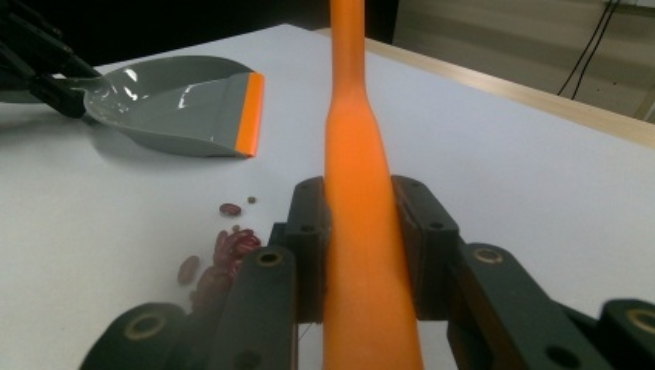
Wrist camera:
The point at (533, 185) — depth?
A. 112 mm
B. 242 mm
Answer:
B. 242 mm
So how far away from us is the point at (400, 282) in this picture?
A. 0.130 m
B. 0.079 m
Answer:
B. 0.079 m
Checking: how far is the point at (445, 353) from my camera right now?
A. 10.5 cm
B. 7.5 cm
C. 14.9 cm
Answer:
C. 14.9 cm
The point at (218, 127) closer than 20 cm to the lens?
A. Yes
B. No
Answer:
B. No
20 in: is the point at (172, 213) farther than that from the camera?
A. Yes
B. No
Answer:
B. No
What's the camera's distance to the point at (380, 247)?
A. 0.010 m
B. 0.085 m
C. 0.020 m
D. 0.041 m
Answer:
B. 0.085 m
